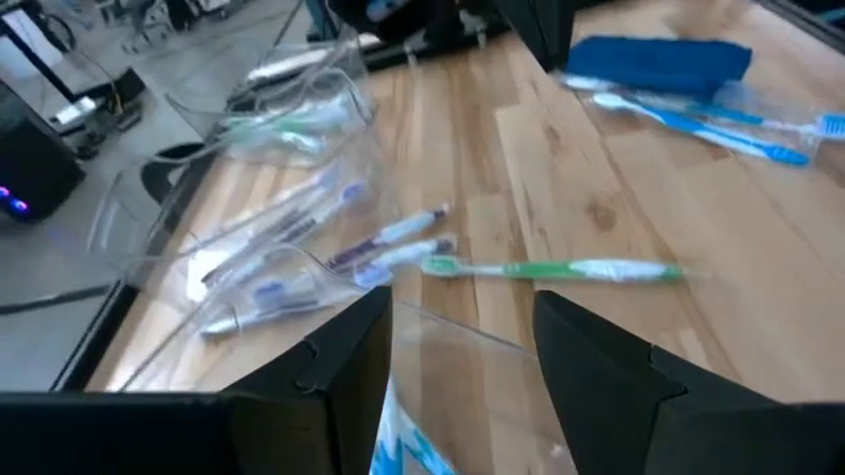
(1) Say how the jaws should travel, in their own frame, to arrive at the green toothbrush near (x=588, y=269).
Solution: 4.2 inches right, then 2.7 inches down, then 7.3 inches forward.
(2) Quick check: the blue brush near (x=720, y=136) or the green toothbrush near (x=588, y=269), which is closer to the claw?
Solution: The green toothbrush.
